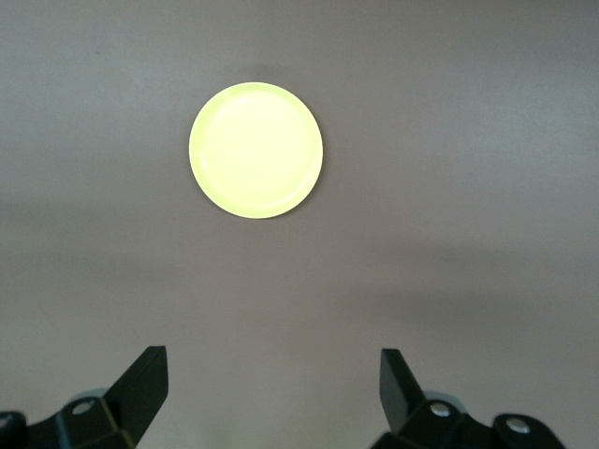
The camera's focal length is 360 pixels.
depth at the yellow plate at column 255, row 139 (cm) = 50.7
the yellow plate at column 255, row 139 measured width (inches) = 7.3
